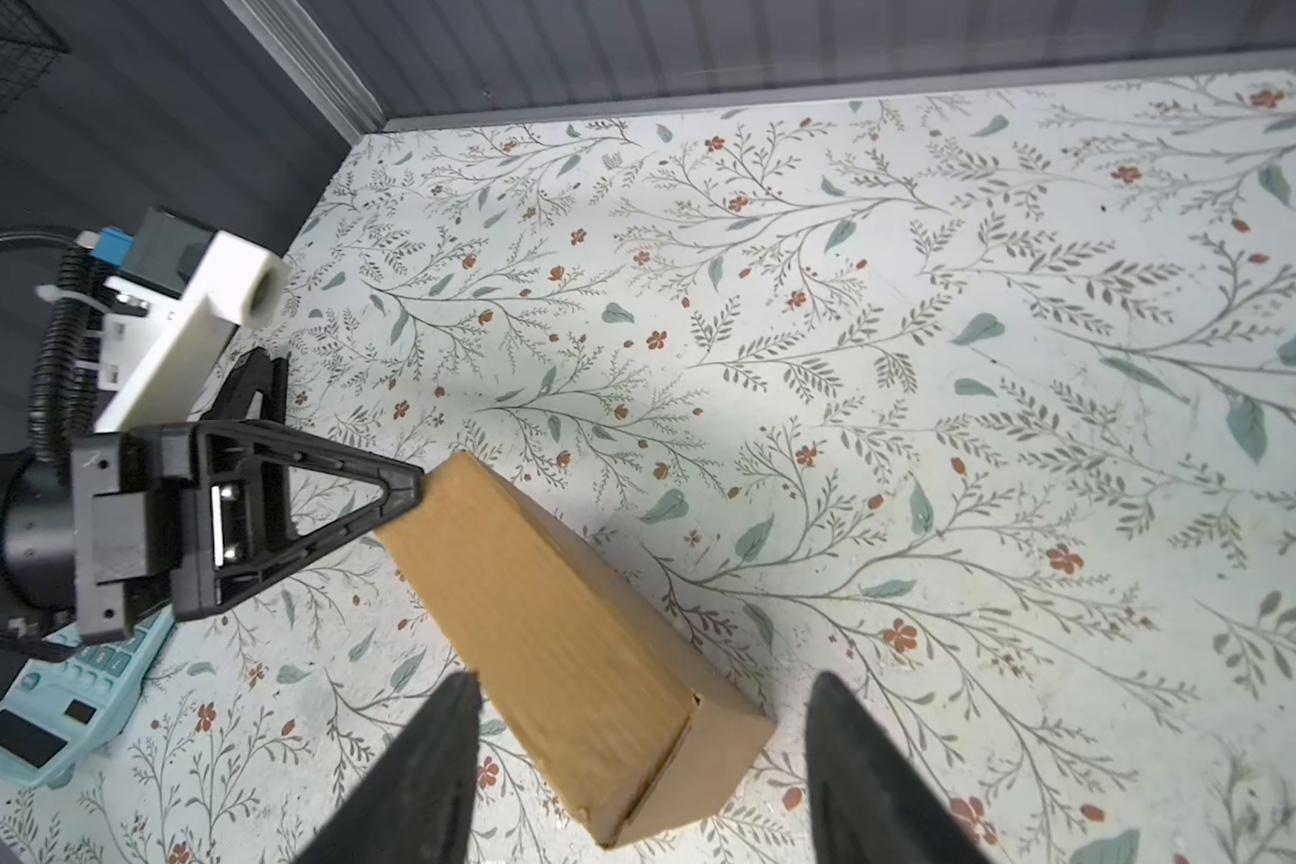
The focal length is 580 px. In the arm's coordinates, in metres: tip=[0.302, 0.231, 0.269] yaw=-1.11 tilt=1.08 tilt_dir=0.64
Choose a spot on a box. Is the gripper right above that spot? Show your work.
Box: pixel (640, 735)
Where the gripper would land: (799, 753)
Gap right in the image ~ -0.032 m
Gap up in the image ~ 0.001 m
Image right, in the arm's axes = (cos(yaw), sin(yaw)) = (cos(-1.11), sin(-1.11)) = (0.445, -0.896)
Image up, in the arm's axes = (-sin(yaw), cos(yaw)) = (0.896, 0.445)
Move = gap right * image right + gap up * image up = -0.032 * (0.445, -0.896) + 0.001 * (0.896, 0.445) = (-0.013, 0.029) m
New position = tip + move = (0.302, 0.231) + (-0.013, 0.029) = (0.289, 0.260) m
Length of the move = sqrt((-0.013)**2 + 0.029**2) = 0.032 m
Lined up (within 0.02 m)? 0.032 >= 0.02, so no
